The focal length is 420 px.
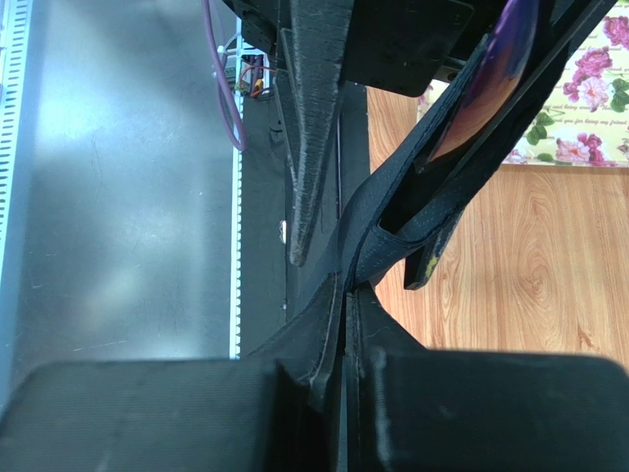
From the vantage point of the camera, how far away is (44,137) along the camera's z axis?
0.62m

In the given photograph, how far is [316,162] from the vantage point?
0.13m

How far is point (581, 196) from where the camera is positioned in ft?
1.36

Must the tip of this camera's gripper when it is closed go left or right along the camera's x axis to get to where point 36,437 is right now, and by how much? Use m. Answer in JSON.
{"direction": "left", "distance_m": 0.030}

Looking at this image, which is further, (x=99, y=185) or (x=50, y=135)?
(x=50, y=135)

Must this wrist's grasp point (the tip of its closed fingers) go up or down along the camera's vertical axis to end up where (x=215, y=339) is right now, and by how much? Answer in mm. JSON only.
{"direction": "down", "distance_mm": 103}

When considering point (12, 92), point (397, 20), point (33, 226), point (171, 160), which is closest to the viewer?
point (397, 20)

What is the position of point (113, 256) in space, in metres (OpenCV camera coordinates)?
(-0.255, 0.026, 0.556)

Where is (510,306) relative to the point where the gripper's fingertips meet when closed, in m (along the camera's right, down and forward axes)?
(0.190, 0.055, 0.268)

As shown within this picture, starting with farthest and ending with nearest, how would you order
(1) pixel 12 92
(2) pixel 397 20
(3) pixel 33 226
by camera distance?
(1) pixel 12 92 → (3) pixel 33 226 → (2) pixel 397 20

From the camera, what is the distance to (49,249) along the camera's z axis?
0.59m

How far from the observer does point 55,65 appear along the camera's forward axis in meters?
0.64

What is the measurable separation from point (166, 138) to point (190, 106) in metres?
0.05

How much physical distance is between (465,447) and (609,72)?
1.740 feet

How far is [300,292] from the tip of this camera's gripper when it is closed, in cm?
32.3

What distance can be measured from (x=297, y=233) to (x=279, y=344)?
0.183 feet

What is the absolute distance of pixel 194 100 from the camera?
56.2 cm

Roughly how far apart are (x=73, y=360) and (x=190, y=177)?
0.27 metres

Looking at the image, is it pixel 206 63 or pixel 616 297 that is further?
pixel 206 63

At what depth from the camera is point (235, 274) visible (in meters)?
0.50

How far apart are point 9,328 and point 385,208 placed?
2.089 ft

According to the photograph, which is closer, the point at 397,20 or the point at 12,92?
the point at 397,20

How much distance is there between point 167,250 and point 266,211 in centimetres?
13.7

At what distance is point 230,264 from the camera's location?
50.6cm

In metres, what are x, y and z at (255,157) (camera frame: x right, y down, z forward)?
(-0.070, -0.095, 0.520)

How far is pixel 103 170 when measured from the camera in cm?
58.4

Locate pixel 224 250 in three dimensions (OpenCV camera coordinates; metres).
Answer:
(-0.106, 0.017, 0.512)
